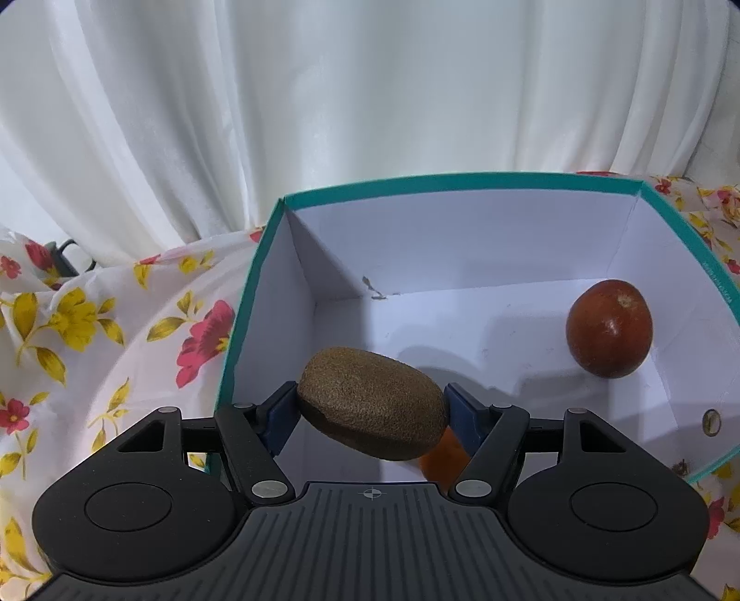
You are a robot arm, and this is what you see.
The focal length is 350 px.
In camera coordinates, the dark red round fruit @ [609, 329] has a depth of 0.188 metres.
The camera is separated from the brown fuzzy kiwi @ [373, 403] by 0.120 metres.
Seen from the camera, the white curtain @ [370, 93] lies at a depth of 0.288 metres.
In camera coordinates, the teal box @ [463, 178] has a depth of 0.212 metres.
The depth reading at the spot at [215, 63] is 0.227 metres.
